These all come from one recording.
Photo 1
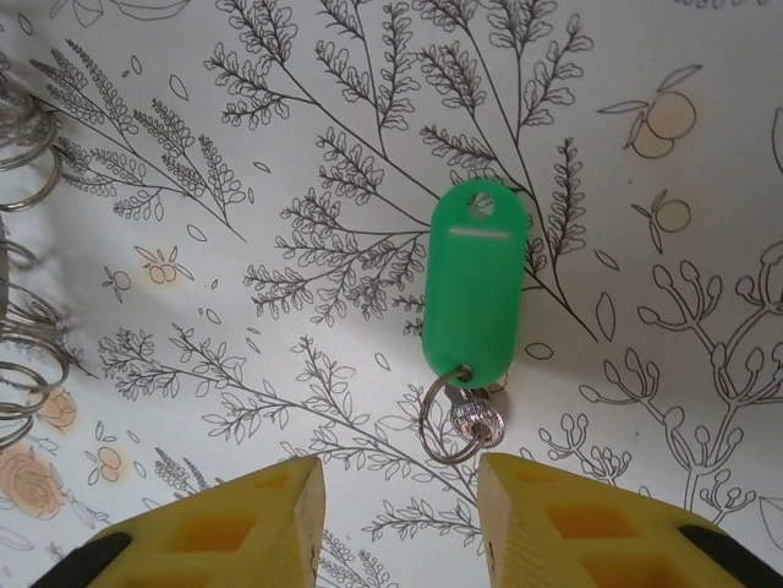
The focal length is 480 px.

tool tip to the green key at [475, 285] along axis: 29 millimeters.
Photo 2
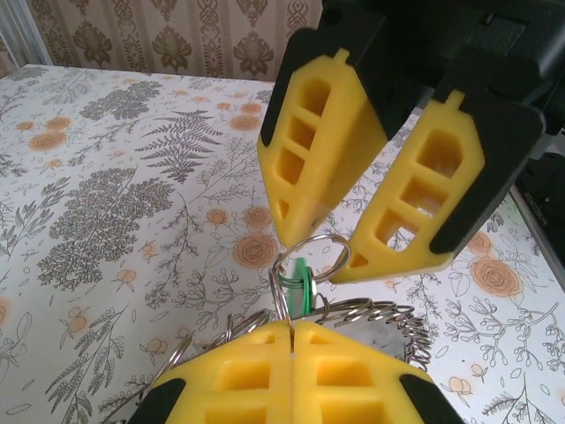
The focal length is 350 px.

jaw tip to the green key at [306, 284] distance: 18 millimeters.
